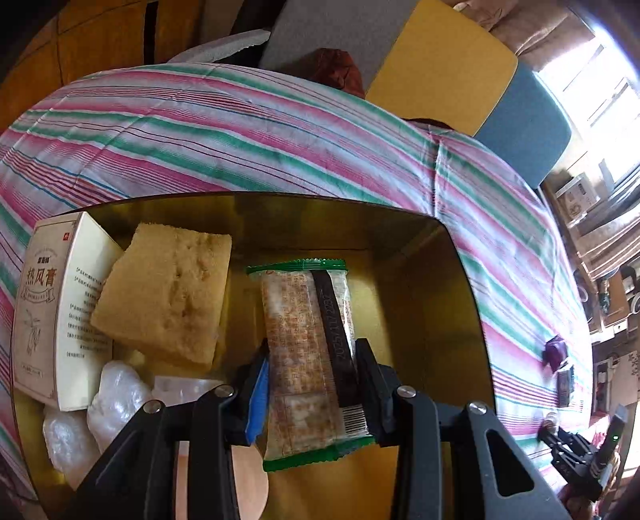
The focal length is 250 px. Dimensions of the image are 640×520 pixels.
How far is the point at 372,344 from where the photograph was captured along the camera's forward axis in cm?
16.0

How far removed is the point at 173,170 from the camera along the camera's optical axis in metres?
0.170

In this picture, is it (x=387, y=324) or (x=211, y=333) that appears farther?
(x=387, y=324)

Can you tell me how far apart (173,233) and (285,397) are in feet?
0.321

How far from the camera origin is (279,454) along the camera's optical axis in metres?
0.085

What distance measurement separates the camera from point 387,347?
162 millimetres

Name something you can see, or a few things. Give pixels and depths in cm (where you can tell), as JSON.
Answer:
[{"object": "cracker packet", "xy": [308, 352], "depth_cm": 10.6}, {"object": "gold-lined box", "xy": [460, 288], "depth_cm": 13.9}, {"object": "yellow sponge", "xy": [164, 304], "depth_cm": 9.4}, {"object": "cream carton", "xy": [52, 312]}]

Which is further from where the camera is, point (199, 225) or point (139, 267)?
point (199, 225)

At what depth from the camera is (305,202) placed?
0.420 ft

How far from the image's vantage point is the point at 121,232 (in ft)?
0.375

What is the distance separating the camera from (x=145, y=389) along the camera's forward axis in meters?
0.086

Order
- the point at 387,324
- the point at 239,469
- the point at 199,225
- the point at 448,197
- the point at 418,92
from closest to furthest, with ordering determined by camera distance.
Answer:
the point at 239,469, the point at 199,225, the point at 387,324, the point at 448,197, the point at 418,92

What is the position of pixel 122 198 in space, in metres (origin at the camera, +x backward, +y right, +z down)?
(-0.148, -0.158, -0.067)

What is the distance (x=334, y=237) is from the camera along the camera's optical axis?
0.161 metres

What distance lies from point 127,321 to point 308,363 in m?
0.084

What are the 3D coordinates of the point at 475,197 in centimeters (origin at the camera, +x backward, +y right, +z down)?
(-28.6, 23.4, -11.8)

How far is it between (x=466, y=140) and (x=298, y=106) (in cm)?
31.0

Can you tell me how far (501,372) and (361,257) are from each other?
0.648 feet
